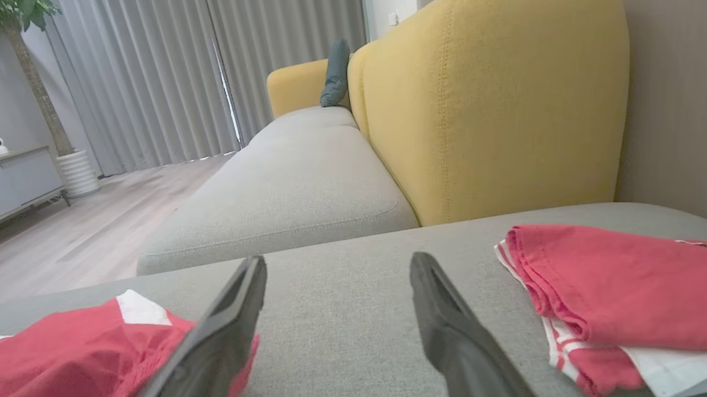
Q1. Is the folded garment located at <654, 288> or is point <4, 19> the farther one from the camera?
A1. point <4, 19>

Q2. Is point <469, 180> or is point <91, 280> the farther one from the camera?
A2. point <91, 280>

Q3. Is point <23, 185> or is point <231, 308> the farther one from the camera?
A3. point <23, 185>

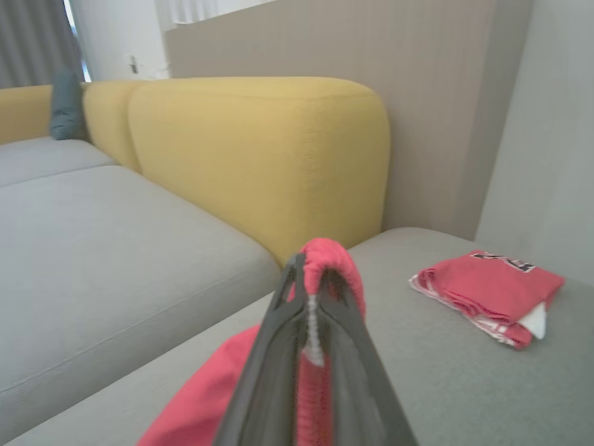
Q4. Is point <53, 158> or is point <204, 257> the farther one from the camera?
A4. point <53, 158>

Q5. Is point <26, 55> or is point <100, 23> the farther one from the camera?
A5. point <26, 55>

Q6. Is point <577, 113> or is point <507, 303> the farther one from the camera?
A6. point <577, 113>

